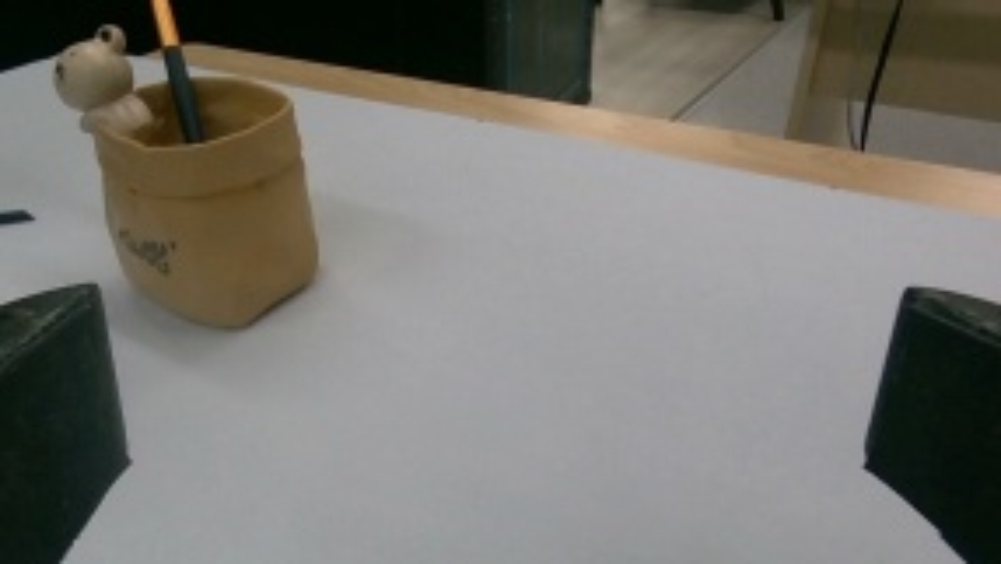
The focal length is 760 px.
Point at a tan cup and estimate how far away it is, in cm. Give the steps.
Location: (211, 222)
Edges: (110, 220), (307, 187)
Apparent size = sqrt((307 - 110)**2 + (220 - 187)**2) = 200 px
Physical size ~ 7.6 cm
Depth = focal length * physical size / apparent size = 760 * 7.6 / 200 = 28.9 cm
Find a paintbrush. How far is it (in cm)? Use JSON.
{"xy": [183, 96], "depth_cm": 30.0}
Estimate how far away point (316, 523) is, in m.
0.219
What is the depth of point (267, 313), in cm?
30.8
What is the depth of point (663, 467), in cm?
22.9
